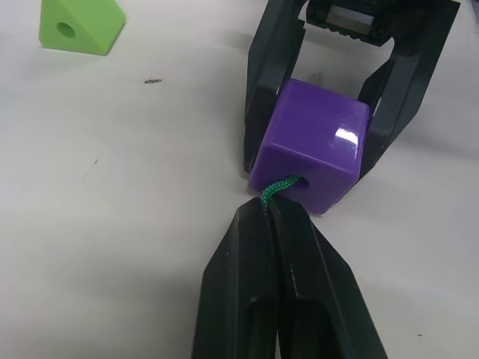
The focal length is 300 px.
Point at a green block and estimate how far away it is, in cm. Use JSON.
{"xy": [87, 26], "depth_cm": 12.6}
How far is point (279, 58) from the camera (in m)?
0.097
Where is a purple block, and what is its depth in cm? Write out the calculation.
Position in the image: (313, 141)
Edge pixels: (267, 131), (360, 165)
Size in pixels = sqrt((360 - 267)^2 + (165 - 131)^2) = 99 px
Physical size: about 2.8 cm
Distance = focal length * physical size / size in pixels = 300 * 2.8 / 99 = 8.5 cm
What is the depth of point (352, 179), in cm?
8.3
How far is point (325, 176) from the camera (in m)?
0.085
